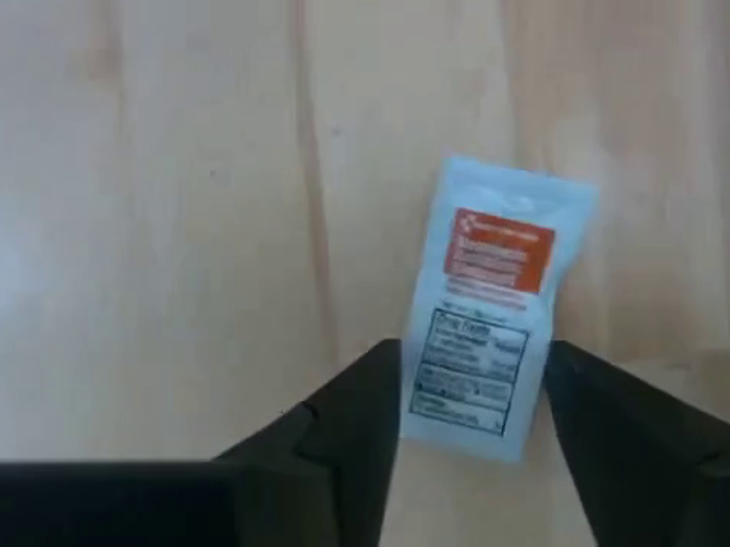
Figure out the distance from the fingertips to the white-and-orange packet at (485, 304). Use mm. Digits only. 13
